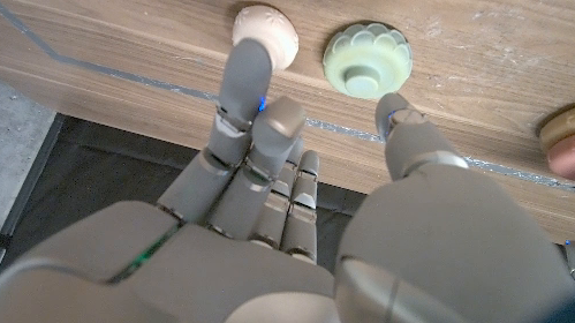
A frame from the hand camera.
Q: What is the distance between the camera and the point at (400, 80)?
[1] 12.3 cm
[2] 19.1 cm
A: [2] 19.1 cm
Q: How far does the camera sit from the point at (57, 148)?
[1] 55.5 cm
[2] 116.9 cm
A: [1] 55.5 cm
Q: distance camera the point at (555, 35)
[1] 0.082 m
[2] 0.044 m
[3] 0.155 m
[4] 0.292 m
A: [3] 0.155 m
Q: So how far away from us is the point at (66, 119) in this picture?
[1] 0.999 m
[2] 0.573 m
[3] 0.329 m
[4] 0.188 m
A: [2] 0.573 m
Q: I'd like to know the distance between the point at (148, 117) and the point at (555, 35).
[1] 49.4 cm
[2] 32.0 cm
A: [1] 49.4 cm
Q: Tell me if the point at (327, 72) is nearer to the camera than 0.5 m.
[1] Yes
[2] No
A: [1] Yes
